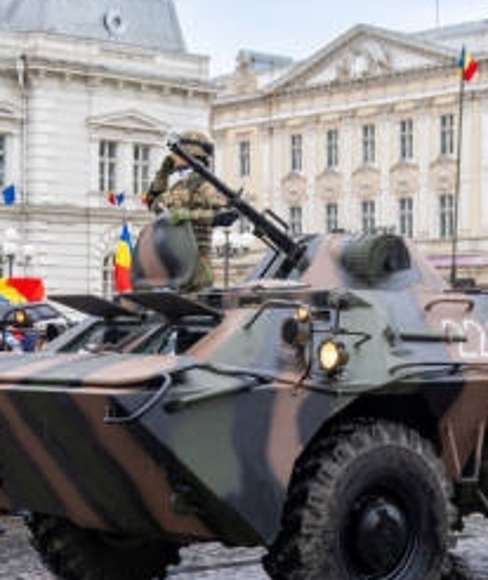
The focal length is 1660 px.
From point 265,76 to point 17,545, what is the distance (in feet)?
202

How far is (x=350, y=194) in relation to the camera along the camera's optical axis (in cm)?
6630

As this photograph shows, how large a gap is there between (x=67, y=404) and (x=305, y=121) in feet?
199

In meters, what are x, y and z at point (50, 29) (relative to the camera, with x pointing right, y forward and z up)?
(-5.55, 47.70, 7.48)

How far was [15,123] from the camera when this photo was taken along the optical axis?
4588cm

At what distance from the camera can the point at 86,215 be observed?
46.6 m

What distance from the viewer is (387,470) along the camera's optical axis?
8.31 m

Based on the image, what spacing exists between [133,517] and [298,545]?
0.91m

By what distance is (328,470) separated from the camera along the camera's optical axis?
8.04 meters

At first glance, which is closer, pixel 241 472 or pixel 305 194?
pixel 241 472

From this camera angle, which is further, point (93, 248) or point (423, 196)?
point (423, 196)

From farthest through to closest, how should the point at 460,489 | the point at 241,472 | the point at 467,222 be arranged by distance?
the point at 467,222
the point at 460,489
the point at 241,472

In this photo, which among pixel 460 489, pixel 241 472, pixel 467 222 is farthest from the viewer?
pixel 467 222

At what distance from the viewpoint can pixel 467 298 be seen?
30.5 feet

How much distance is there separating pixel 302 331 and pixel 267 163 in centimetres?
6141

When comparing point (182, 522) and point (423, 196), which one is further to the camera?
point (423, 196)

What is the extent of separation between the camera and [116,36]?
48.8m

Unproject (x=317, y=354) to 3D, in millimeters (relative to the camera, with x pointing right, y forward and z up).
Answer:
(361, 8198, -320)

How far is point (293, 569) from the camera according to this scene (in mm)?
7950

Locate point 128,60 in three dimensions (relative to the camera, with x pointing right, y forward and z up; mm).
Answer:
(-3288, 47287, 6540)

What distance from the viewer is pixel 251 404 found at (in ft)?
25.8

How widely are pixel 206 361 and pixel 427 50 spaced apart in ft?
184

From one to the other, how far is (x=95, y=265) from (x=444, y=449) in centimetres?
3790
